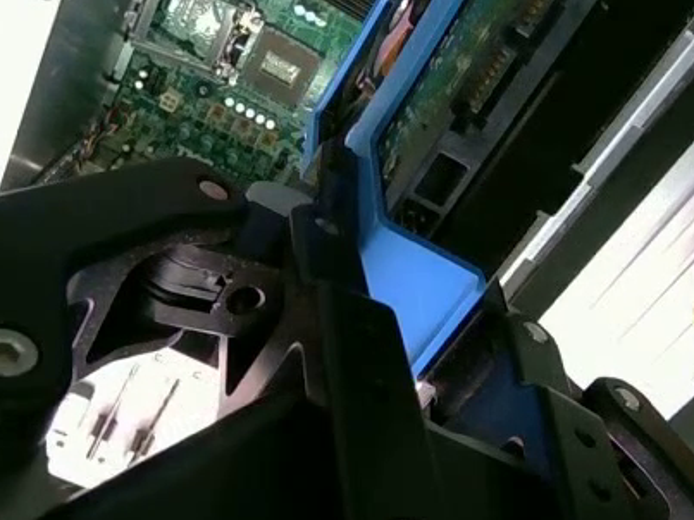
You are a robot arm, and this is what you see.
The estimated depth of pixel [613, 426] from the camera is 4.6 in.
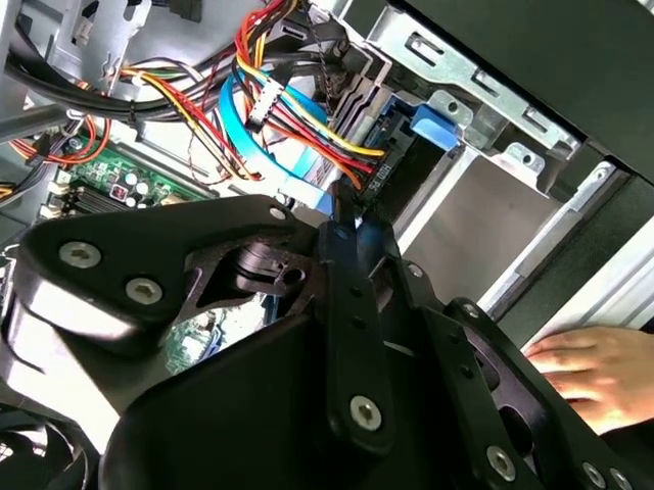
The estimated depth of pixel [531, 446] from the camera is 3.5 in.
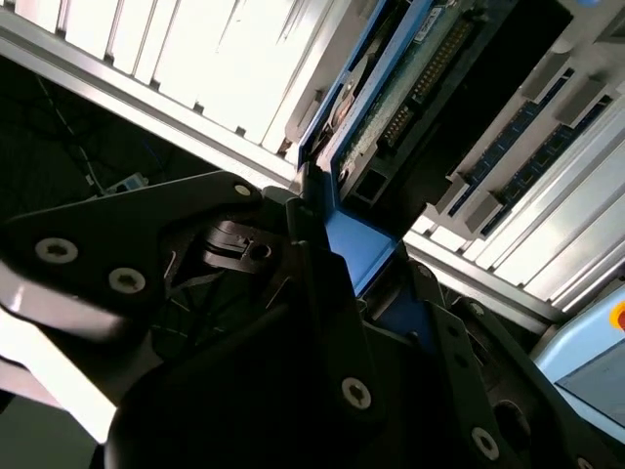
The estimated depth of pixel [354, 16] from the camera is 11.2 in.
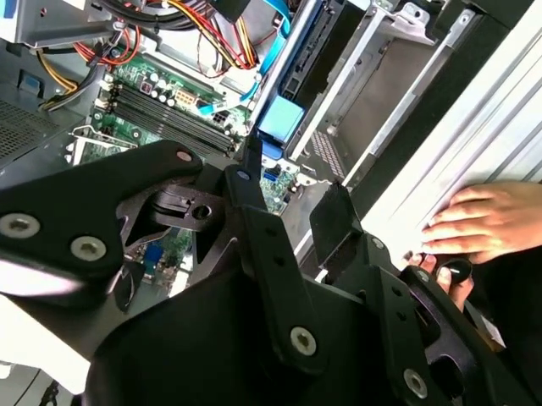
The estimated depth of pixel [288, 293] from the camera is 2.9 in.
